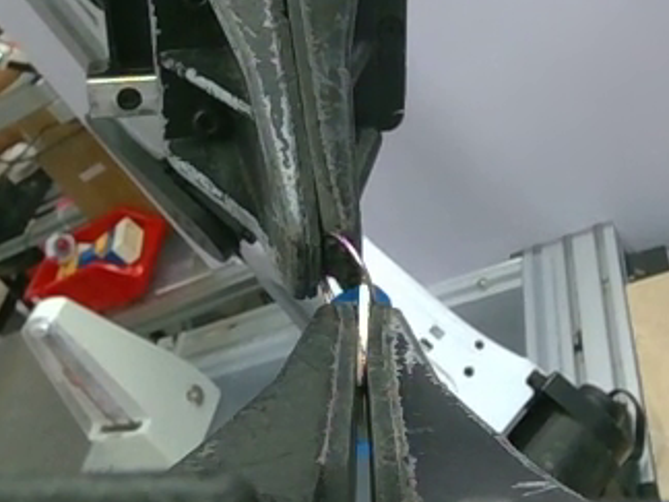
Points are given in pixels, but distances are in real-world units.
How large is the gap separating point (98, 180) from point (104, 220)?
0.070m

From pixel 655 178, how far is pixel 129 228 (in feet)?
2.453

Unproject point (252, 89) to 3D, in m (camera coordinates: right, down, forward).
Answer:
(-0.015, -0.029, 0.162)

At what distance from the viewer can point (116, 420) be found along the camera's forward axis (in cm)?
85.7

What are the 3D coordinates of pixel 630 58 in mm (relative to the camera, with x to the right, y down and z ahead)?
(239, -155, 709)

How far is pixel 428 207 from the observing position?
84.5 centimetres

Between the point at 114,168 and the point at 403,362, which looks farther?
the point at 114,168

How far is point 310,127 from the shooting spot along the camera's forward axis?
0.159m

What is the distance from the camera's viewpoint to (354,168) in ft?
0.529

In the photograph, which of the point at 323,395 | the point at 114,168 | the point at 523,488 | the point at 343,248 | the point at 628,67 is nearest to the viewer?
the point at 523,488

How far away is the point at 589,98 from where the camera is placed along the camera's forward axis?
2.421ft

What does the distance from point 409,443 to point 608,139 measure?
719 millimetres

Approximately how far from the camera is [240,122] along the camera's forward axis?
0.200 meters

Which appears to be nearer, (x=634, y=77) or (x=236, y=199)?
(x=236, y=199)

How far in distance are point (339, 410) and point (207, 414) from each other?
32.95 inches

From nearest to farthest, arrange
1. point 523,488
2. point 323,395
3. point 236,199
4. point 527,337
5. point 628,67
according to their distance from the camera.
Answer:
point 523,488, point 323,395, point 236,199, point 628,67, point 527,337

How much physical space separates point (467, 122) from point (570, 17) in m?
0.130

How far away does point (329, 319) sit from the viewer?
13.2cm

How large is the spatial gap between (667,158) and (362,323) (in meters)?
0.698

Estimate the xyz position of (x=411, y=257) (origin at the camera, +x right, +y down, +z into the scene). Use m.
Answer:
(0.077, 0.005, 0.890)

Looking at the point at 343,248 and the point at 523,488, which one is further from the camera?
the point at 343,248

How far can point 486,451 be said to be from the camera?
0.282 ft

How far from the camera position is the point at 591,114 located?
0.747 m
